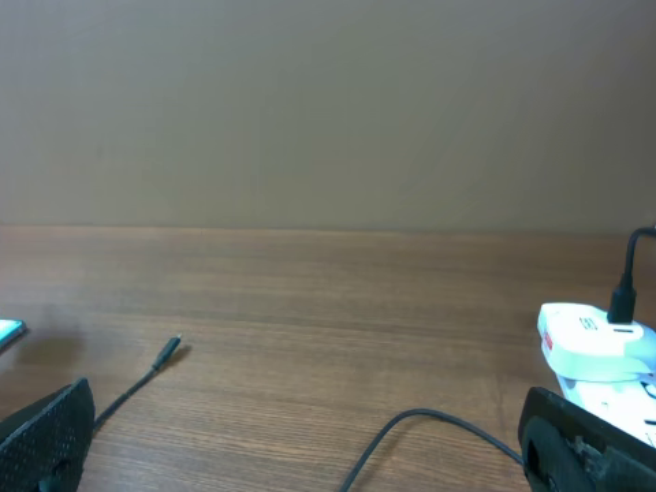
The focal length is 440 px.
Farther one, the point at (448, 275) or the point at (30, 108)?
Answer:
the point at (30, 108)
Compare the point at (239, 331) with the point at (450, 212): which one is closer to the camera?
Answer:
the point at (239, 331)
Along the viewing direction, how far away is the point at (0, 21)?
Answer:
57.7 cm
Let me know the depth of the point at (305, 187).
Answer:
62.2 cm
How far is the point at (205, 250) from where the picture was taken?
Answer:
60.1 cm
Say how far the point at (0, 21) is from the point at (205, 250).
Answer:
42.0 cm
